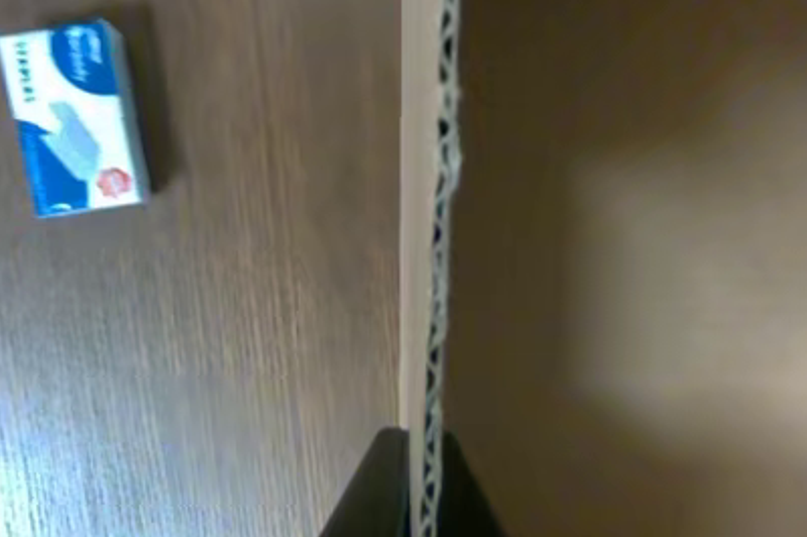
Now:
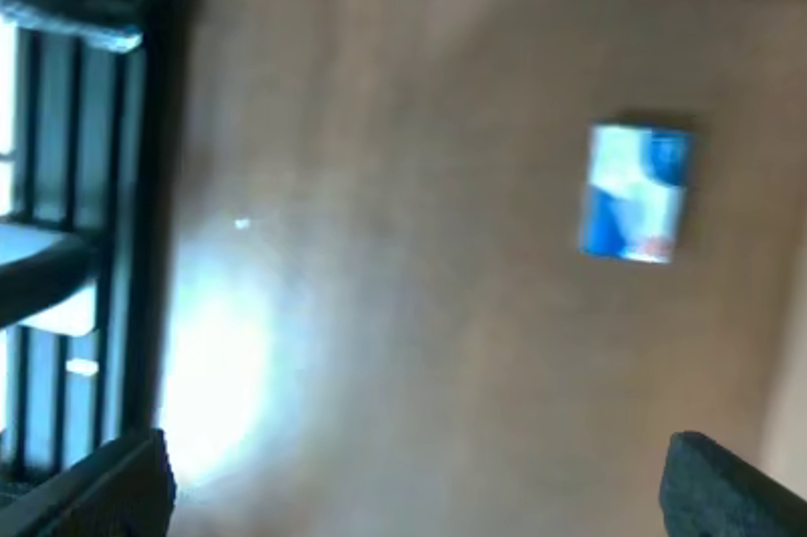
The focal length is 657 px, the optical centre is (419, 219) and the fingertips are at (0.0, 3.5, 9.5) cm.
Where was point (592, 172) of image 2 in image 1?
[13, 101]
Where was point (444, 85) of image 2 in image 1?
out of view
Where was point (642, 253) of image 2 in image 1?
[105, 195]
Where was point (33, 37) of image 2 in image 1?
out of view
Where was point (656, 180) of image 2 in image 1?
[92, 90]
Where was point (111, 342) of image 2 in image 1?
out of view
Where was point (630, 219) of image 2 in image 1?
[77, 152]
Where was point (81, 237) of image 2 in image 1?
out of view
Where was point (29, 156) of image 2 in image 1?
out of view
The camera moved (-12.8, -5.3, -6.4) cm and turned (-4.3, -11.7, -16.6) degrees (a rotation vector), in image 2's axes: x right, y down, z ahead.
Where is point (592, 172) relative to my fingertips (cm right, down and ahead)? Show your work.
In image 1: (13, 101)
Lens distortion: small
Without the rotation = (13, 101) rotated by (4.3, 11.7, 16.6) degrees = (224, -23)
Disparity in x = 224 − 592 = -368 px
Pixels from centre = 224 − 419 = -195 px
Depth = (focal length × move right − pixels from centre × move ahead) / disparity = (657 × (-12.8) − (-195) × (-6.4)) / (-368) = (-8409.6 − 1248) / (-368) = -9657.6 / (-368) = 26.2 cm
Right of the camera = (x − centre x) × depth / focal length = (592 − 419) × 26.2 / 657 = 6.9 cm
Down from the camera = (y − centre y) × depth / focal length = (172 − 219) × 26.2 / 657 = -1.9 cm
From the fingertips = (right, down, depth) − fingertips = (6.9, -1.9, 26.2) − (0.0, 3.5, 9.5) = (6.9, -5.4, 16.7) cm
If I closed now, would that point be between the fingertips? no
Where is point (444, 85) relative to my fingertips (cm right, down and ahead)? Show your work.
In image 1: out of view, so can't triangulate
Depth ≈ 27.3 cm
Right of the camera = (x − centre x) × depth / focal length = (444 − 419) × 27.3 / 657 = 1.0 cm
Down from the camera = (y − centre y) × depth / focal length = (85 − 219) × 27.3 / 657 = -5.6 cm
From the fingertips = (right, down, depth) − fingertips = (1.0, -5.6, 27.3) − (0.0, 3.5, 9.5) = (1.0, -9.1, 17.8) cm
If I closed now, would that point be between the fingertips? no
